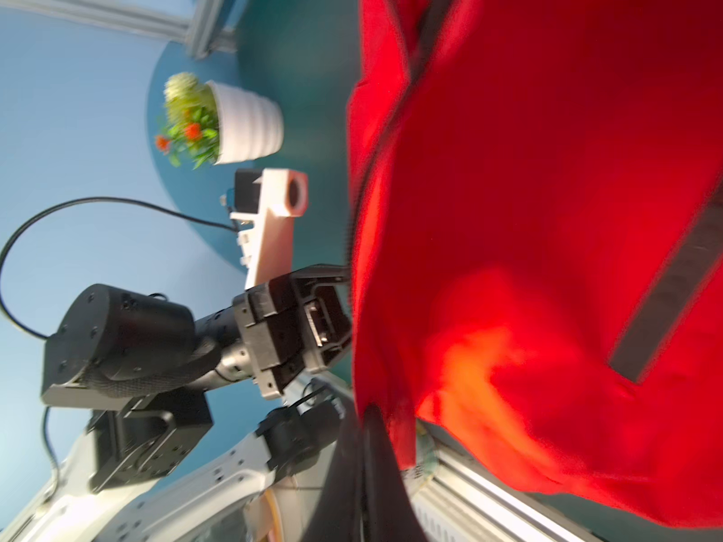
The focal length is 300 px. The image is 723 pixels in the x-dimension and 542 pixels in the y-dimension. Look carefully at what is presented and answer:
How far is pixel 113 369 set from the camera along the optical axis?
0.175m

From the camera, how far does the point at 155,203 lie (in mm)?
639

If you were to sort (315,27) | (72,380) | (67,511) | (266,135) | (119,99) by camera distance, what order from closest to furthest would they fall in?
(72,380), (67,511), (315,27), (266,135), (119,99)

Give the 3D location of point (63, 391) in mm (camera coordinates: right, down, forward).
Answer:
(-170, 63, 175)

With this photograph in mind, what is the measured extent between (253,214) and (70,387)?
0.450 ft

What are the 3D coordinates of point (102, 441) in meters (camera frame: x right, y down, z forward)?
(-0.200, 0.123, 0.241)

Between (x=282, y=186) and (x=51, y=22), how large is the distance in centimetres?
71.7

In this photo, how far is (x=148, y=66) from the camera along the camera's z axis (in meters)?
0.612

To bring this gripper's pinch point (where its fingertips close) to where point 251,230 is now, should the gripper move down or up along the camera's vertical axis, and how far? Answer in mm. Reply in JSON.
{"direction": "up", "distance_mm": 72}

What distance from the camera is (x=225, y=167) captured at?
0.720 metres

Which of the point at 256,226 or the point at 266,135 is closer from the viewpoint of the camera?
the point at 256,226

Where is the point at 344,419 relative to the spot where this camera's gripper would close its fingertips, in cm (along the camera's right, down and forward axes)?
(-0.2, -0.4, -0.8)

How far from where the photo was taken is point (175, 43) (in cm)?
63.8

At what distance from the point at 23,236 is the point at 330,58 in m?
0.611

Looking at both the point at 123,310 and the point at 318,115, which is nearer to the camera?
the point at 123,310

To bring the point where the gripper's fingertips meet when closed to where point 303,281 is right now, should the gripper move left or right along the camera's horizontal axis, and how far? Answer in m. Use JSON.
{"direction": "left", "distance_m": 0.036}

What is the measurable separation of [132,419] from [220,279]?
0.530 metres

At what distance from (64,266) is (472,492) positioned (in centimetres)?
75.0

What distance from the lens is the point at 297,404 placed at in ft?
1.761

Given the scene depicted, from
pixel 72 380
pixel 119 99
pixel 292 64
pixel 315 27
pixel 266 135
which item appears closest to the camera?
pixel 72 380

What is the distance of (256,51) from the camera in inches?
23.34

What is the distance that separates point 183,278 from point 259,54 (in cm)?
47.7

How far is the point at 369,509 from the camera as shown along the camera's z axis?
0.064 metres

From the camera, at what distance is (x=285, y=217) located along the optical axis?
0.223m

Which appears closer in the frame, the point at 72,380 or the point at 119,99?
the point at 72,380

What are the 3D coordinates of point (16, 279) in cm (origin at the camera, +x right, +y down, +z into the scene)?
(-60.6, 1.4, 52.4)

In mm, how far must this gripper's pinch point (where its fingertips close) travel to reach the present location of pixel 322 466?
628
